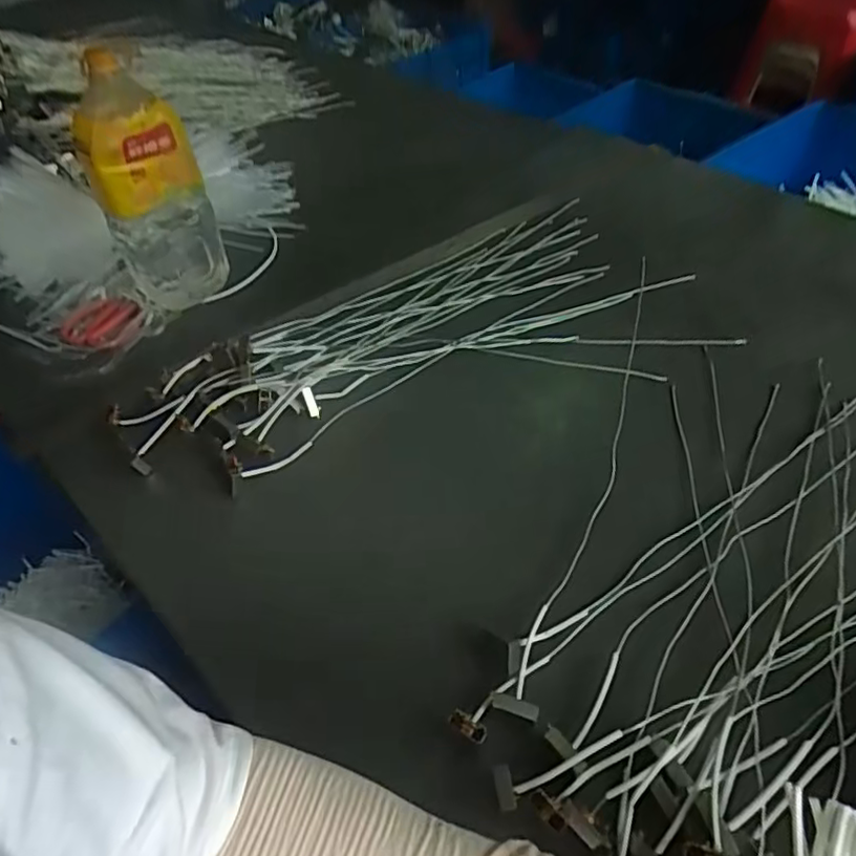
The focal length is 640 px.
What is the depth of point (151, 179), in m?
0.655
